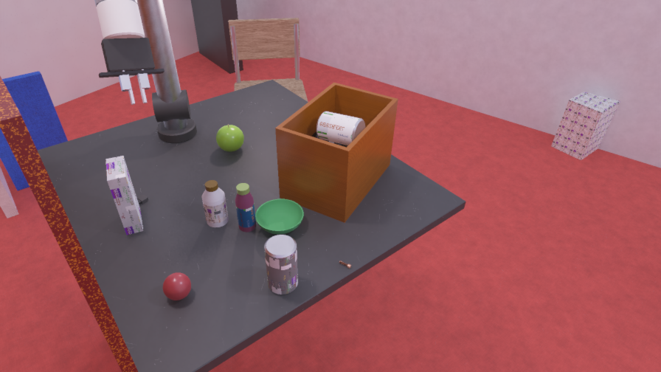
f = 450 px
[INFO] the ball @ (176, 286) range from camera (cm): 91
[INFO] depth at the box @ (124, 194) (cm): 103
[INFO] measured depth of point (285, 280) (cm): 93
[INFO] closer to camera (point (232, 142) vs the can @ (338, 128)): can @ (338, 128)
[INFO] the bottle @ (215, 204) or point (420, 282) farther away: point (420, 282)
[INFO] lens-to-point (285, 198) distance (cm): 121
[INFO] point (127, 188) camera range (cm): 102
[INFO] point (371, 139) depth from viewpoint (cm): 113
